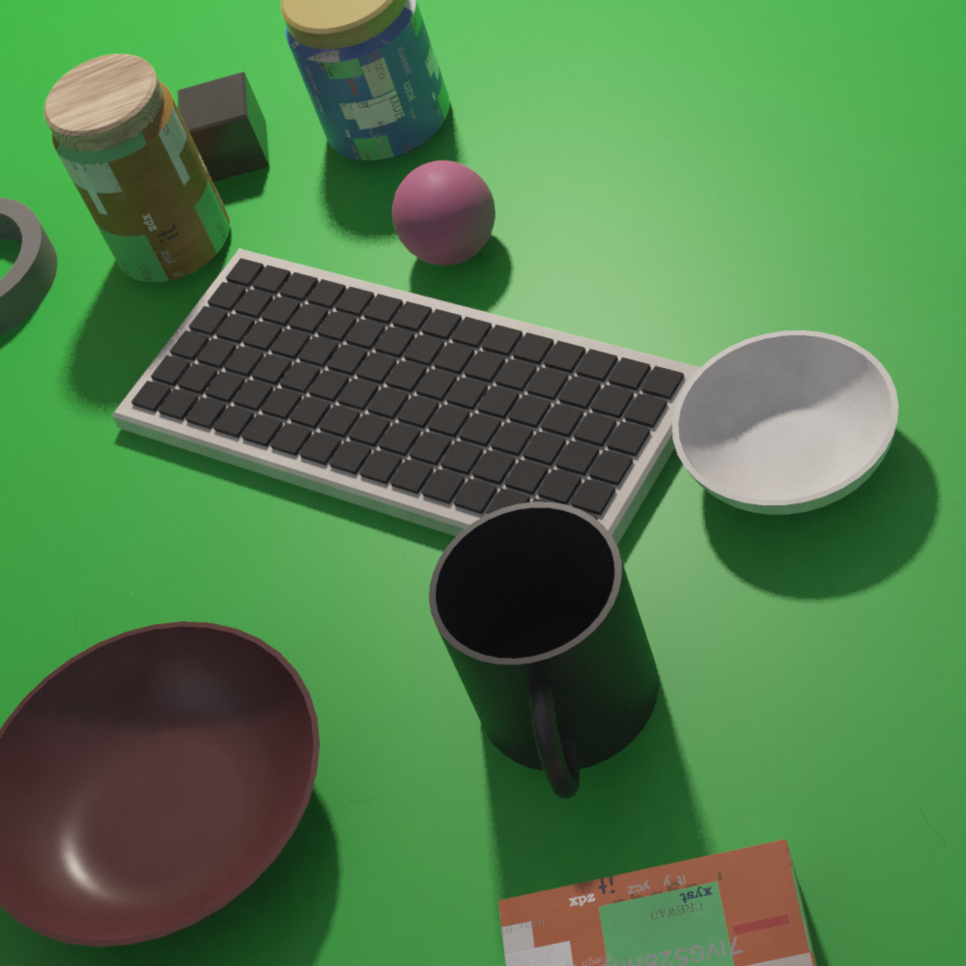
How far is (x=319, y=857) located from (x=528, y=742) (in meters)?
0.110

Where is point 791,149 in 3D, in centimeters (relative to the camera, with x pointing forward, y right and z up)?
(113.3, 17.0, 18.4)

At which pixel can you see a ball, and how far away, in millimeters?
(443, 213), 1099 millimeters

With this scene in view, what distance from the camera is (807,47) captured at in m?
1.181

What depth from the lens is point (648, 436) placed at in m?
1.013

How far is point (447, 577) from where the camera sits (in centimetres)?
90.5

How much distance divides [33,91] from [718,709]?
67.6 cm

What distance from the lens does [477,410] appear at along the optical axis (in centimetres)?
104.9

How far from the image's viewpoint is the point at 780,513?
0.956 m

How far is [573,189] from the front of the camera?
1.155 m

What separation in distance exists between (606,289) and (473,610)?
0.797 feet

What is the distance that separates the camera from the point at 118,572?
3.484 feet

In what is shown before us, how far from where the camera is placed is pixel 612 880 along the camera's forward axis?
0.847 meters

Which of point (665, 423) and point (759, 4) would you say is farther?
point (759, 4)

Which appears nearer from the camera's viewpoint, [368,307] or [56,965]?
[56,965]

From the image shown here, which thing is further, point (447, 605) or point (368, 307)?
point (368, 307)

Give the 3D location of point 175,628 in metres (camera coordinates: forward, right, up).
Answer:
(0.982, -0.147, -0.069)

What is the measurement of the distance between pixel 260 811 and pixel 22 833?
112mm
